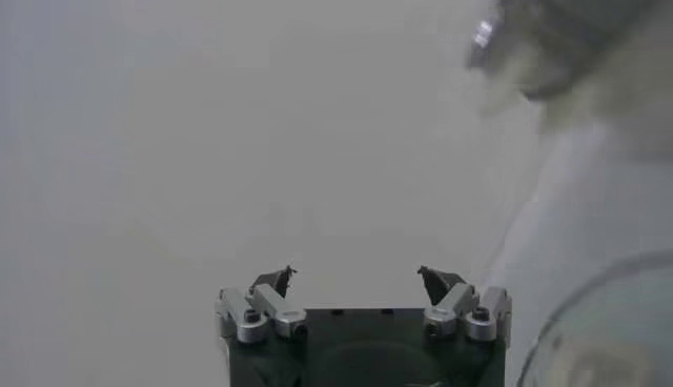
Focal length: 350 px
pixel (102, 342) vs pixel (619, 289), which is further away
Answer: Pixel (102, 342)
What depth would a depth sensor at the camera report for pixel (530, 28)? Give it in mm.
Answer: 259 mm
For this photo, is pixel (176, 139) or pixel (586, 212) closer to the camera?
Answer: Pixel (586, 212)
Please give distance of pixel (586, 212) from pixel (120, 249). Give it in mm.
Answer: 763 mm
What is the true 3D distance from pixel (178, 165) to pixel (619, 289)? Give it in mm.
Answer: 658 mm
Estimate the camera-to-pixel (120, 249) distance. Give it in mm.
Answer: 652 mm
